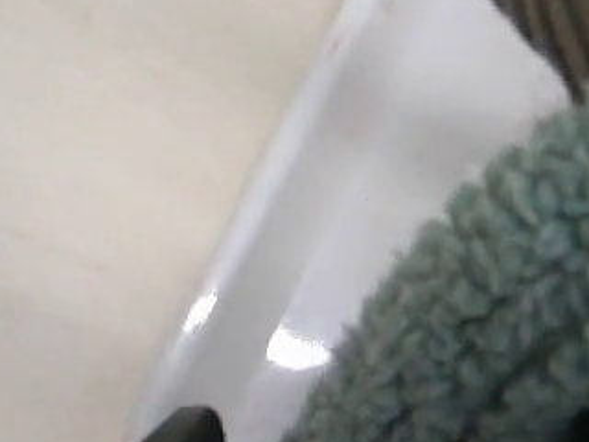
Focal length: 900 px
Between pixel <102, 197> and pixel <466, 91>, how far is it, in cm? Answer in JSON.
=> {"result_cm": 9.1}
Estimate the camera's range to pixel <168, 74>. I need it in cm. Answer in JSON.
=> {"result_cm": 22.5}
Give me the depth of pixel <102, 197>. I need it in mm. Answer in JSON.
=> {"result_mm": 220}
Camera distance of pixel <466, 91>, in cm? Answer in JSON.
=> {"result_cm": 22.0}
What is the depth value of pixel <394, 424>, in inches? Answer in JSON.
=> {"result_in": 4.1}
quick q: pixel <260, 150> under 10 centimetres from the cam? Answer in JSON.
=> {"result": false}
